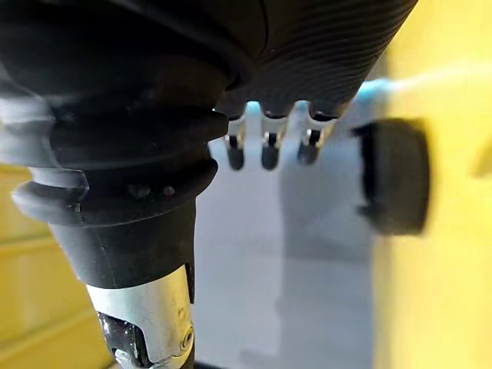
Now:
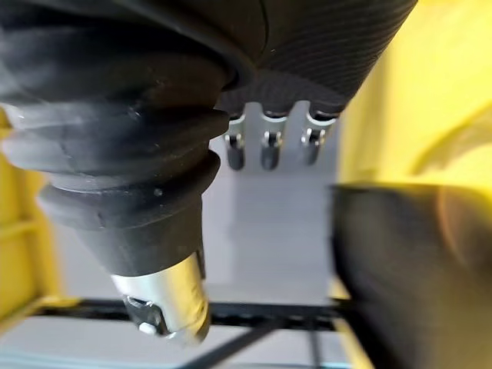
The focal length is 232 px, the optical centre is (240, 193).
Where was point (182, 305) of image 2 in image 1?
on the gripper
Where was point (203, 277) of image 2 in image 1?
on the gripper
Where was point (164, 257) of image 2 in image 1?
on the gripper
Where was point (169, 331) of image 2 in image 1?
on the gripper
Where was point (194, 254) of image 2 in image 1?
on the gripper
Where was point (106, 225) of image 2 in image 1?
on the gripper
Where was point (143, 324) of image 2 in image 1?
on the gripper
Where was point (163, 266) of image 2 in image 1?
on the gripper
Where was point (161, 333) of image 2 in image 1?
on the gripper
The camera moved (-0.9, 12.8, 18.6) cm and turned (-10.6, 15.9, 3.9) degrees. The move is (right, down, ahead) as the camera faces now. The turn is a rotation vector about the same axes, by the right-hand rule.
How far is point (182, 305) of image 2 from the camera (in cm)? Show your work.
In image 1: it moves with the camera, so can't triangulate
Depth by eye ≈ 8.7 cm
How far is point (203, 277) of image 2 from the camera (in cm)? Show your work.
In image 1: it moves with the camera, so can't triangulate
Depth by eye ≈ 9.6 cm
